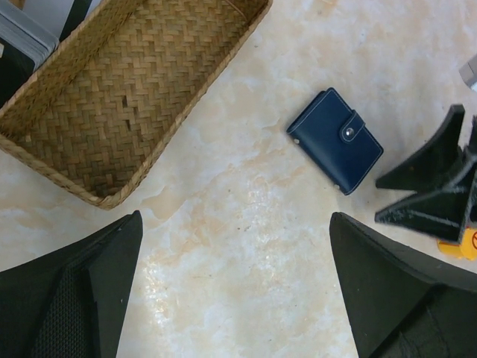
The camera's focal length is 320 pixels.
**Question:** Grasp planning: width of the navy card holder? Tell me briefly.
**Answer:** Looks like 10.6 centimeters.

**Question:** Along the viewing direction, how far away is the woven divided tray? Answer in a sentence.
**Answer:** That's 29.9 centimeters.

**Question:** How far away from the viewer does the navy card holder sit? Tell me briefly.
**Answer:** Somewhere near 36.4 centimeters.

